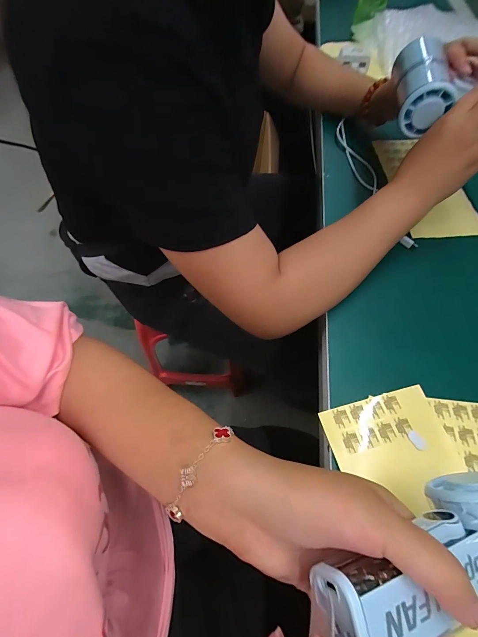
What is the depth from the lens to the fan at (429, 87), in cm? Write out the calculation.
Opposite edges: (420, 37), (419, 137)
True size across the line of sight ≈ 12.0 cm
Size in the image = √((420 - 419)² + (137 - 37)²) = 100 px
Focal length ≈ 300 px
Depth = focal length · true size / size in the image = 300 · 12.0 / 100 = 36.0 cm
